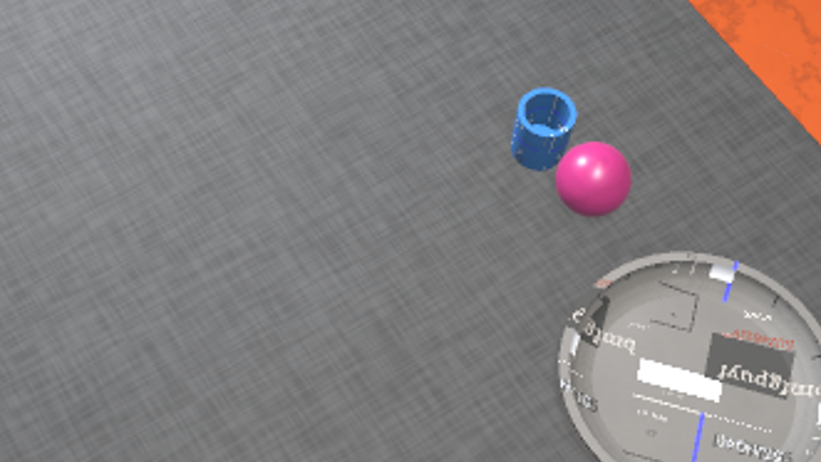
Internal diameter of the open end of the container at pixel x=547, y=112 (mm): 24 mm
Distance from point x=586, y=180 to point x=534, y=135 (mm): 38 mm
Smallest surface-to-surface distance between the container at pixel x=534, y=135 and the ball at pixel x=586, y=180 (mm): 5 mm
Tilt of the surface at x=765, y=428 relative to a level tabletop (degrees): 0 deg
